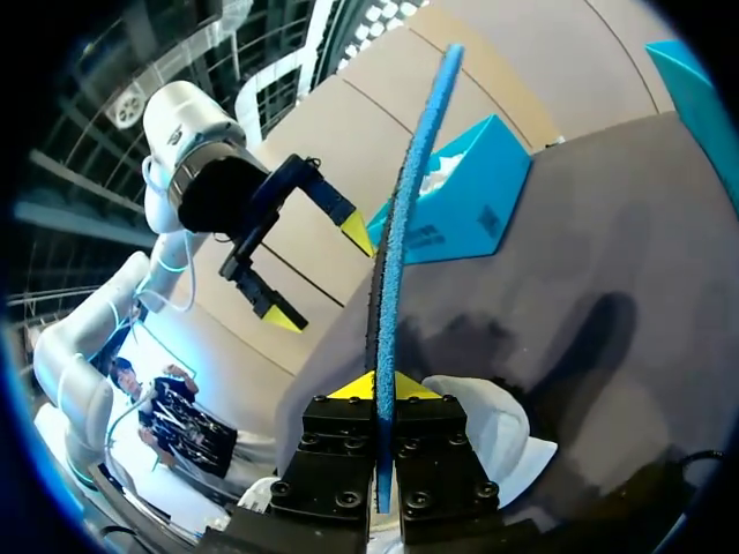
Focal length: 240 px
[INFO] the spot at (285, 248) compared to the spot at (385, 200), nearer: spot at (285, 248)
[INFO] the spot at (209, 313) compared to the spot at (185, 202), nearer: spot at (185, 202)
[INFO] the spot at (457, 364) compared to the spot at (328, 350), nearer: spot at (457, 364)
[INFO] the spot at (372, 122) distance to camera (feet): 5
